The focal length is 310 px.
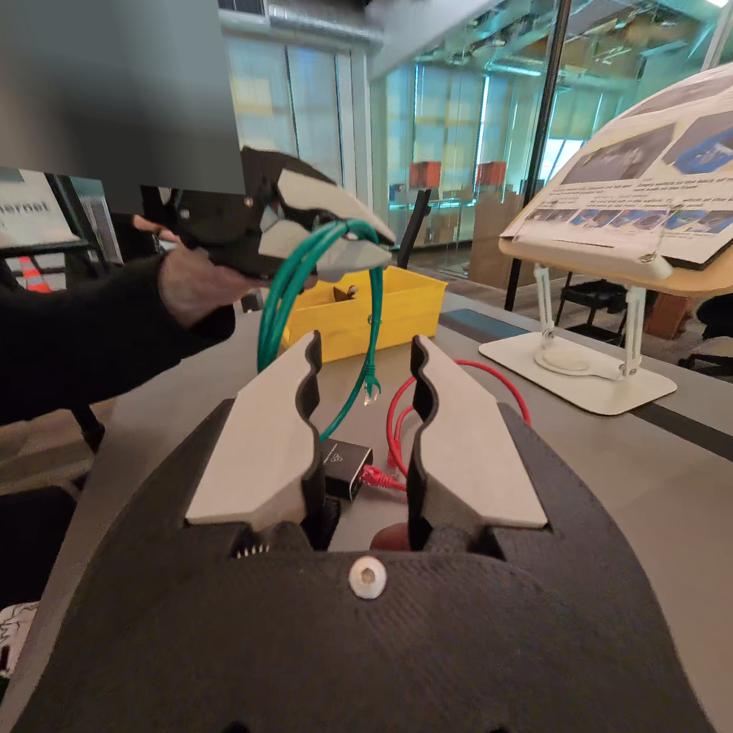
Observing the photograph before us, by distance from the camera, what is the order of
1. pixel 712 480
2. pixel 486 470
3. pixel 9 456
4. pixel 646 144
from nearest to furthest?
pixel 486 470, pixel 712 480, pixel 646 144, pixel 9 456

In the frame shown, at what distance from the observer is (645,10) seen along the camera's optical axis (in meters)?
3.273

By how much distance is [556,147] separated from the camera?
4.701m

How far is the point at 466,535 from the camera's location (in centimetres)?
6.5

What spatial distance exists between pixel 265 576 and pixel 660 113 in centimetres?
66.3

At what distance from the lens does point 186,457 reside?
74 millimetres

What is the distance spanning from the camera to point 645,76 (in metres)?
3.859

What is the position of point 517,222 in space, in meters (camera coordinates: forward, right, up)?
(0.511, 0.250, 0.239)

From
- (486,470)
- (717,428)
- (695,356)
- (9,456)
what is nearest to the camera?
(486,470)

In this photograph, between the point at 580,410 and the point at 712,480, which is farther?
the point at 580,410

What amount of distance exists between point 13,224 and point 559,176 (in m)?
0.808

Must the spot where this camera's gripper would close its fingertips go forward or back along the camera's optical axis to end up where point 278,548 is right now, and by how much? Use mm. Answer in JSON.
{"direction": "back", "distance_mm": 96}

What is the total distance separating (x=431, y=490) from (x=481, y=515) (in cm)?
1.1

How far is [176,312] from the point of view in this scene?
0.954ft

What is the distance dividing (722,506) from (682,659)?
0.498 ft

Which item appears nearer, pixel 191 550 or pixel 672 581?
pixel 191 550

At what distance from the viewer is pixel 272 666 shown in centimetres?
4.1

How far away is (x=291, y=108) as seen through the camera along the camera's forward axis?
4.396 m

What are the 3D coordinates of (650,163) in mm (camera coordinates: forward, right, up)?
(379, 350, 250)

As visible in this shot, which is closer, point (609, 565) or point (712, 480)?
point (609, 565)

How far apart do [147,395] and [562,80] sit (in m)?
6.400

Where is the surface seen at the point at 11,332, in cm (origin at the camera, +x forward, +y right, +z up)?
(28.1, -32.4, 3.1)

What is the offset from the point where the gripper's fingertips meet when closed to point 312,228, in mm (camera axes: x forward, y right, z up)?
(82, -42, 90)

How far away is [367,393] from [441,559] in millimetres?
253

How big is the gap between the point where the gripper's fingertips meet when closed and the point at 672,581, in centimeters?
27.1

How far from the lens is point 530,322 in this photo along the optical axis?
0.643 metres

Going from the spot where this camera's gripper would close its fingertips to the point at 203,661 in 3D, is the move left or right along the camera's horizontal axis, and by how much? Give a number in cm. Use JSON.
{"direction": "left", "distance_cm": 2.2}
